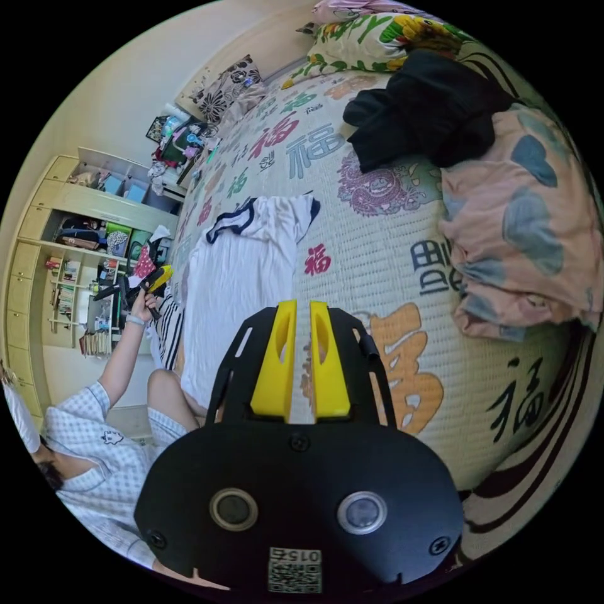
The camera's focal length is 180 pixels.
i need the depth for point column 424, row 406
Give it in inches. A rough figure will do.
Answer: Roughly 6 in from the viewpoint.
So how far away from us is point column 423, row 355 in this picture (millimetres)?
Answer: 173 mm.
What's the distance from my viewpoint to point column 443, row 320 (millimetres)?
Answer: The depth is 165 mm.
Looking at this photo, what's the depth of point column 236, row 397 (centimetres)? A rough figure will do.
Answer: Somewhere near 6 cm.
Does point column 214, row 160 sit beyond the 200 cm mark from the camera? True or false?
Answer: false
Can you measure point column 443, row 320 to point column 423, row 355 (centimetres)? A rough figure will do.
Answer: Straight line: 5 cm.
